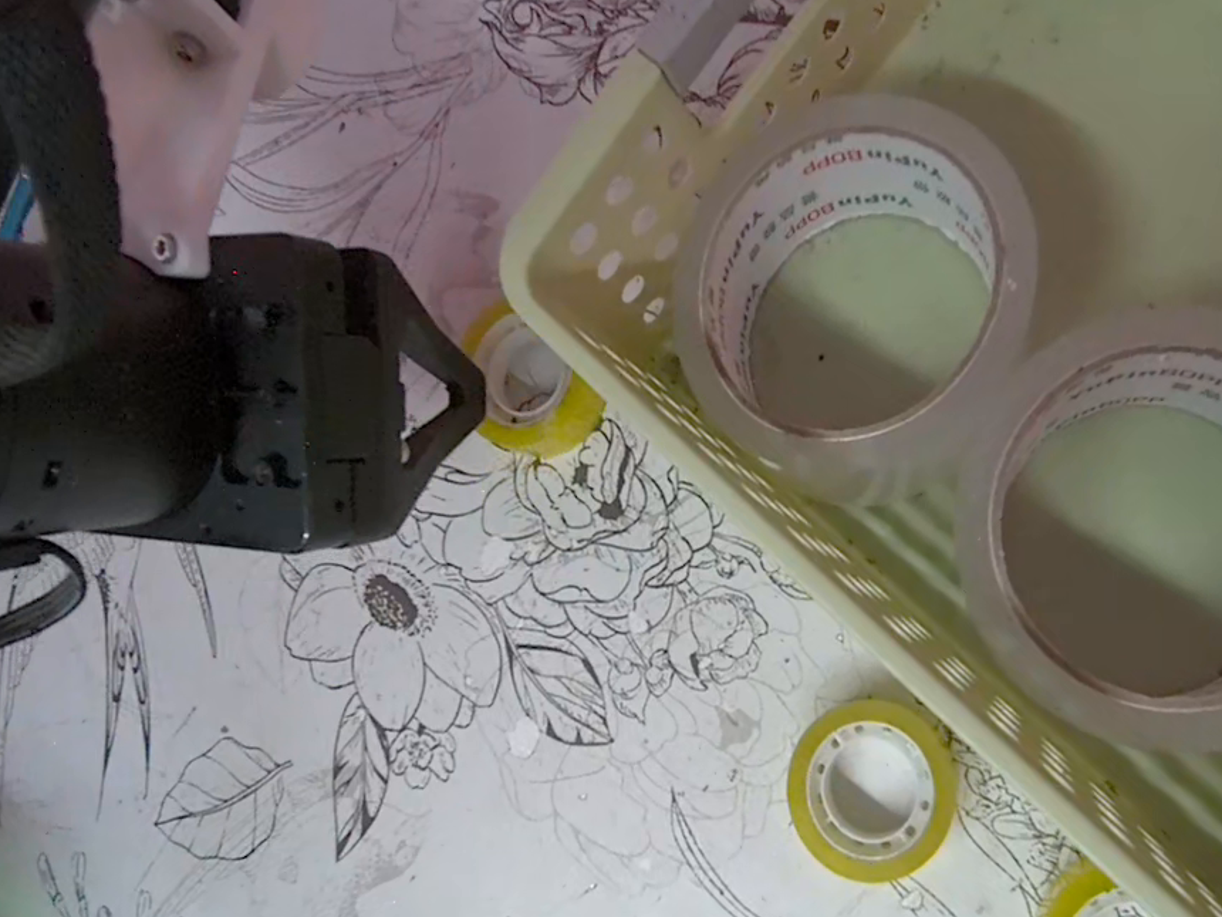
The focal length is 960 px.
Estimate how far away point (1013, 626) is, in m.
0.231
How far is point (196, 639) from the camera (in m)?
0.350
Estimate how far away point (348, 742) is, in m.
0.329
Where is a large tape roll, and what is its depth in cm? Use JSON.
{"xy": [873, 155], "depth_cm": 26.6}
